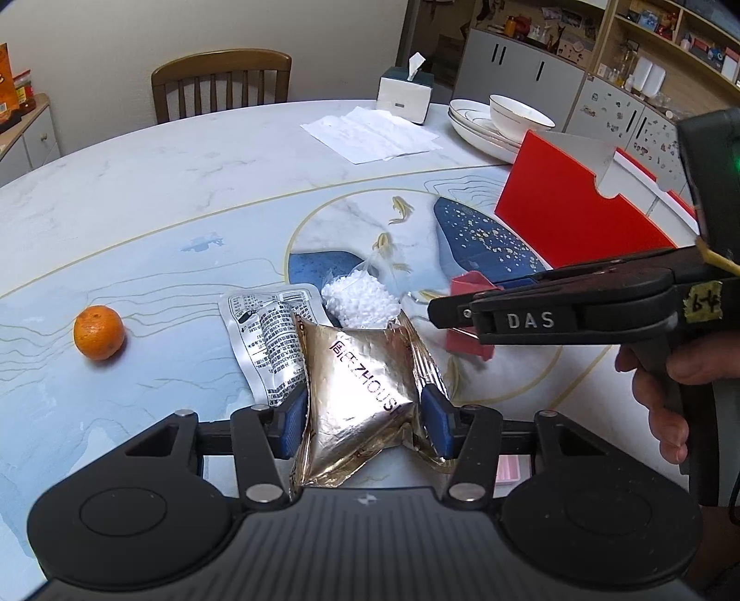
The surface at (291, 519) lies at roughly 0.053 metres from the camera.
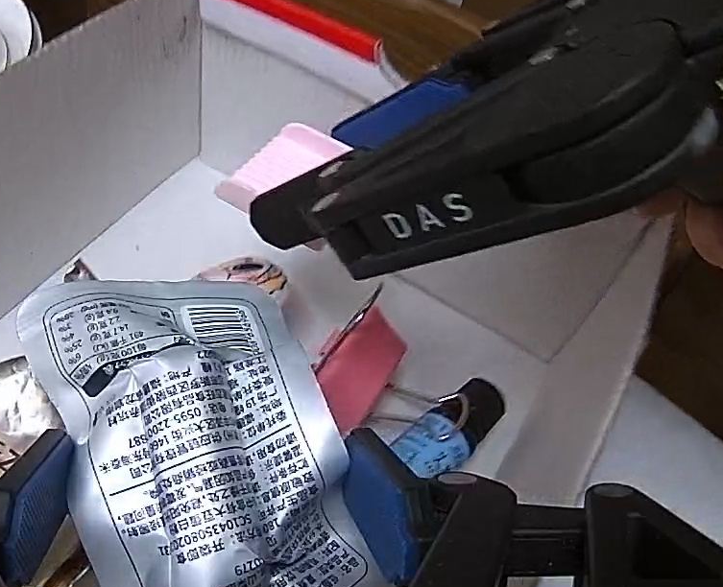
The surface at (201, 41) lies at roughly 0.300 metres from the camera.
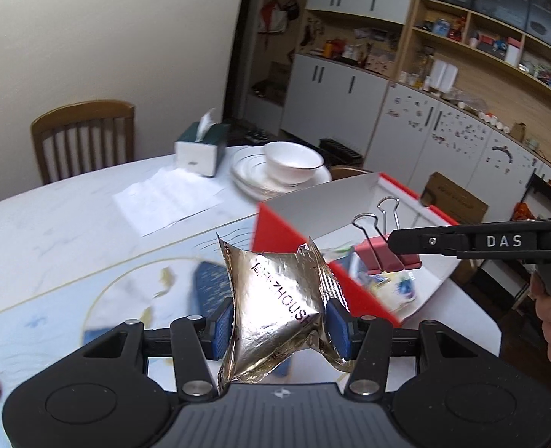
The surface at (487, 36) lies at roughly 1.250 metres from the camera.
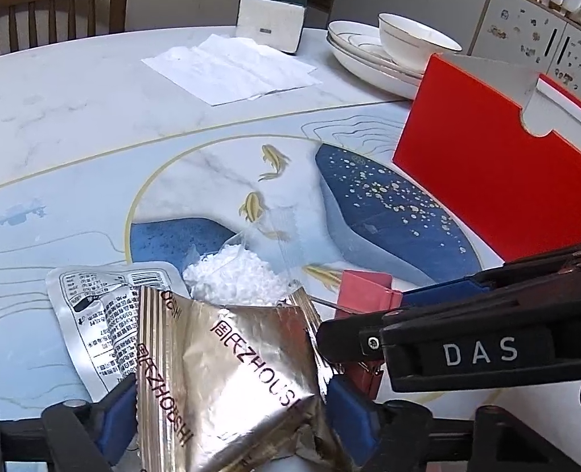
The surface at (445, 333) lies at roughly 0.110 metres from the camera.
